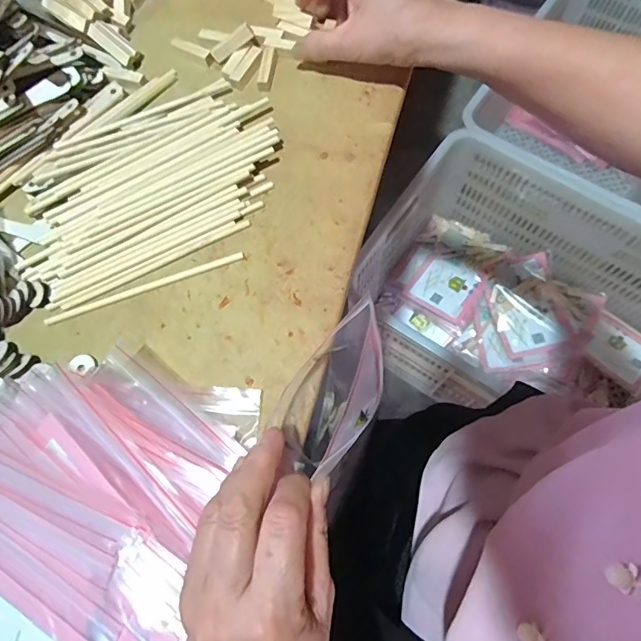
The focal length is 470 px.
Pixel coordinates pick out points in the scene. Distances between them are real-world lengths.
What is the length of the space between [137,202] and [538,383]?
34.46 inches

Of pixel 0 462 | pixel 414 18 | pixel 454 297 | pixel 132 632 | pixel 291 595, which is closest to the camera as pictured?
pixel 291 595

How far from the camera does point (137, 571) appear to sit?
26.0 cm

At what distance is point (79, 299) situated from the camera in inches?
13.55

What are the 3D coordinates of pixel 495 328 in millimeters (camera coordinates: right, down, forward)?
(377, 18, 1008)

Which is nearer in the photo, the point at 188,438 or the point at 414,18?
the point at 188,438

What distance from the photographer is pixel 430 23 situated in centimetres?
33.6

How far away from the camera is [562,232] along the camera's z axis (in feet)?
3.155

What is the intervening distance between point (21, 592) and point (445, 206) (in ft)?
3.457

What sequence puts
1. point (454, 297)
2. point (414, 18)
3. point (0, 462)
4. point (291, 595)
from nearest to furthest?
1. point (291, 595)
2. point (0, 462)
3. point (414, 18)
4. point (454, 297)

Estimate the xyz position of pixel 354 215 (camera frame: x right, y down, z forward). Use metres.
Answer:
(0.026, -0.080, 0.355)

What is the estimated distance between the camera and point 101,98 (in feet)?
1.321

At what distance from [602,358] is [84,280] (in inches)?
39.14

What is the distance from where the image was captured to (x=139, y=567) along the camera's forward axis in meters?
0.260

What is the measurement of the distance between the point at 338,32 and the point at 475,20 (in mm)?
104

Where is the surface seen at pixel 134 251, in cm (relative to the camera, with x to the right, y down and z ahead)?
(-13.9, -5.2, 35.0)

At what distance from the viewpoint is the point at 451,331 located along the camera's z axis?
40.82 inches

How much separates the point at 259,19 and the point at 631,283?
892mm

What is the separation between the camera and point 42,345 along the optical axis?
0.338 m

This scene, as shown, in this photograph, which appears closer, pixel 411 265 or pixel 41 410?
pixel 41 410

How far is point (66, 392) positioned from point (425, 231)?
3.125 feet

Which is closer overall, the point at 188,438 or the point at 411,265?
the point at 188,438

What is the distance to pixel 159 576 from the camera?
10.23 inches
